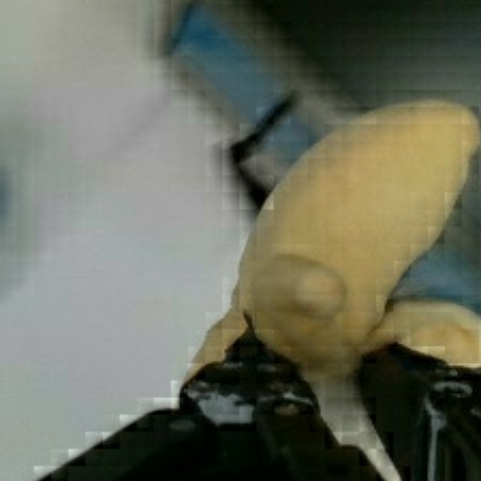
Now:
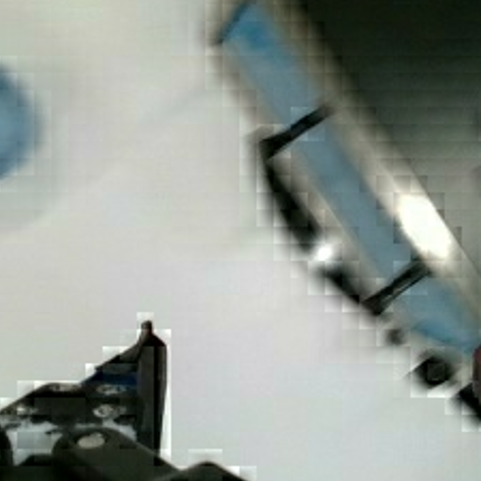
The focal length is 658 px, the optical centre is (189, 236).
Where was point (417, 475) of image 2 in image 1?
out of view
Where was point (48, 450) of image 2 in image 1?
on the gripper
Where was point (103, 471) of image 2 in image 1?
on the gripper
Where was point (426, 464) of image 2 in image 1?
out of view
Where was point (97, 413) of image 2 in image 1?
on the gripper
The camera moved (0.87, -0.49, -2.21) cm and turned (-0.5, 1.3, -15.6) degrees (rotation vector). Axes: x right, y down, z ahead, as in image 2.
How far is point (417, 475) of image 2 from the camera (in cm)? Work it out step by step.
Same point in image 1: out of view, so can't triangulate
Estimated depth ≈ 56.5 cm
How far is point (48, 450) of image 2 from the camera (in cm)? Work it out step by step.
Same point in image 1: it moves with the camera, so can't triangulate
Estimated depth ≈ 10.5 cm
